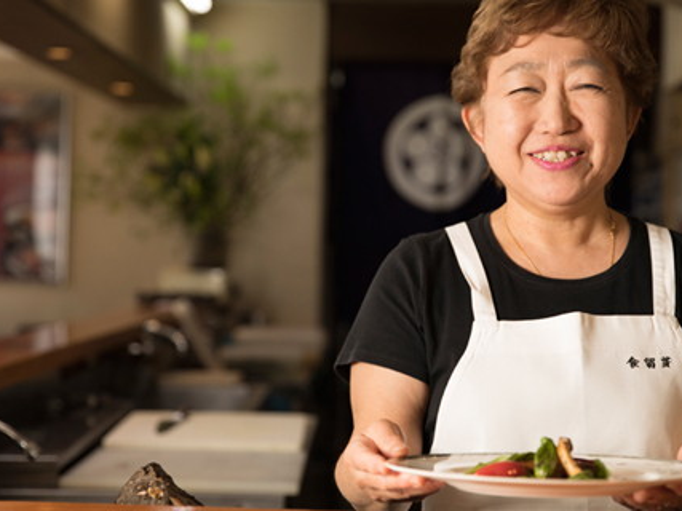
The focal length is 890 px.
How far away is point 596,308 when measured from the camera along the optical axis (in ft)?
3.69

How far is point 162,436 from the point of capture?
6.82ft

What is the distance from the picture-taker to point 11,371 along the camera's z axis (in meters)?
1.93

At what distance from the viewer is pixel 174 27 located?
14.1 feet

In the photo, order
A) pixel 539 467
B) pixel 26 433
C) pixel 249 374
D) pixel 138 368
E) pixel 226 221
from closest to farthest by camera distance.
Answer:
1. pixel 539 467
2. pixel 26 433
3. pixel 138 368
4. pixel 249 374
5. pixel 226 221

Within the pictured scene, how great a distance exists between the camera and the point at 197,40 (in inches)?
199

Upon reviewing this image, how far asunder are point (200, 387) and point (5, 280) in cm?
351

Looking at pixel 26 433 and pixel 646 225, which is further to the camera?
pixel 26 433

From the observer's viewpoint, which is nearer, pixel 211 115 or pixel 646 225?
pixel 646 225

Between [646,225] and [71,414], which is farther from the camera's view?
[71,414]

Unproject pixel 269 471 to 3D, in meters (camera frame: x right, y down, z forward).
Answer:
(-0.15, 0.44, 1.81)

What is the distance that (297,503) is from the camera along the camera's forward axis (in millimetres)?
1761

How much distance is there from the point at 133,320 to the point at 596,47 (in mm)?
2469

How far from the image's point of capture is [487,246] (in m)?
1.18

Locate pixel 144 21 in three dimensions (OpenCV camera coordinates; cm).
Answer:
(-82, -97, 371)

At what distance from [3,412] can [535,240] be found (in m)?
1.56

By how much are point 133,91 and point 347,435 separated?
252 cm

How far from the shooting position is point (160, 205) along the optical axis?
19.5 ft

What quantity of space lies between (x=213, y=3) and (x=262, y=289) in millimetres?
2017

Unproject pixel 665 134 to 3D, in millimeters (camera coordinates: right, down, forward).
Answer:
(2200, -818, 6021)

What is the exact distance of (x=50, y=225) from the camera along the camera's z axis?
5997mm

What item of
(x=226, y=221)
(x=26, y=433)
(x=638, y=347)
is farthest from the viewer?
(x=226, y=221)

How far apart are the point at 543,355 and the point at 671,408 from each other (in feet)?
0.54
